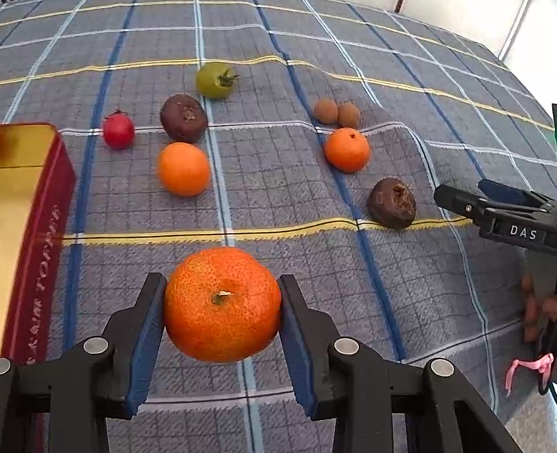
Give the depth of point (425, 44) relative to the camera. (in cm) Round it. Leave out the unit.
54
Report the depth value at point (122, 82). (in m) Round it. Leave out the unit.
0.29
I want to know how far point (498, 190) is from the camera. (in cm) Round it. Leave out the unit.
29
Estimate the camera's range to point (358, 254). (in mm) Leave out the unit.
235
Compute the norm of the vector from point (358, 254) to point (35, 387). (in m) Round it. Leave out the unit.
0.21
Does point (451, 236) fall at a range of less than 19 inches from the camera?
yes
